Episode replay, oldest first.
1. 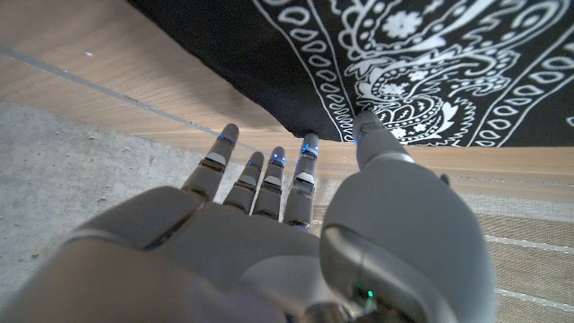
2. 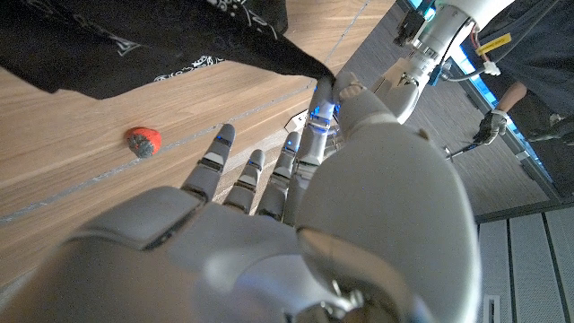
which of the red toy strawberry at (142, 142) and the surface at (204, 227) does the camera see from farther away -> the red toy strawberry at (142, 142)
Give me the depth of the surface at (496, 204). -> ~66.9 inches
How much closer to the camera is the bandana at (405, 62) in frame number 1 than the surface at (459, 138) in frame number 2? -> 60.7 inches
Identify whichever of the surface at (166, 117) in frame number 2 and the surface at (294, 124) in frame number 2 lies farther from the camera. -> the surface at (294, 124) in frame number 2
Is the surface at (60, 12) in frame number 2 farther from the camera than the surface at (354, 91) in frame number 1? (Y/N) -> Y
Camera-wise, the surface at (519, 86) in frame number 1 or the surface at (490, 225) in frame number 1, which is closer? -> the surface at (519, 86) in frame number 1
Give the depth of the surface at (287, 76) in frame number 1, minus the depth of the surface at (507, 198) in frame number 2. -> -60.7 inches
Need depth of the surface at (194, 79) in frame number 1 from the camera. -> ~5.1 inches
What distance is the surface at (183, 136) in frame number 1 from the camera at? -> ~12.6 inches
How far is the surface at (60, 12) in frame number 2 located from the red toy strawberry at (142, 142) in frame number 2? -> ~6.7 inches
